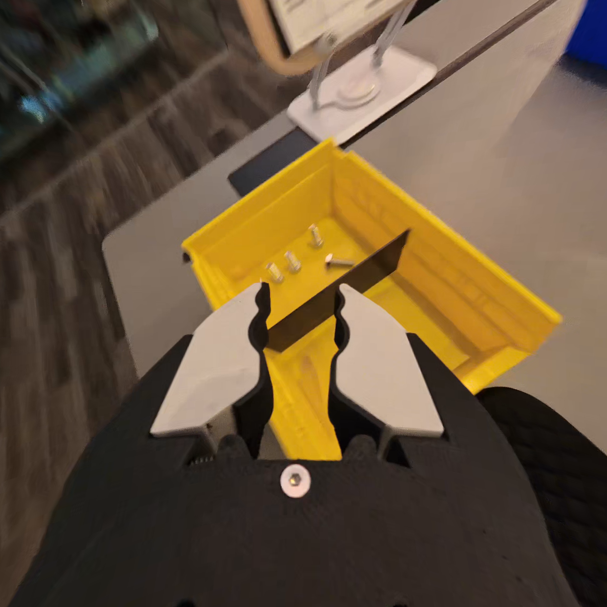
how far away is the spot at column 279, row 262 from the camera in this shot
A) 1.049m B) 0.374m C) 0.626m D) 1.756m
B
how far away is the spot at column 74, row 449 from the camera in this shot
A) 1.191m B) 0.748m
A
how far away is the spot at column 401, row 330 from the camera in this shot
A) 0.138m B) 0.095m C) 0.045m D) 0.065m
B
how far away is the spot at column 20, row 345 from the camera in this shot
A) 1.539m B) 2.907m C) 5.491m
A
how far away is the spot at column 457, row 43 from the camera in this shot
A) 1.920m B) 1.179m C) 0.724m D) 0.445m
D
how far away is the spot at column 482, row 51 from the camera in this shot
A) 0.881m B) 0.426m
B
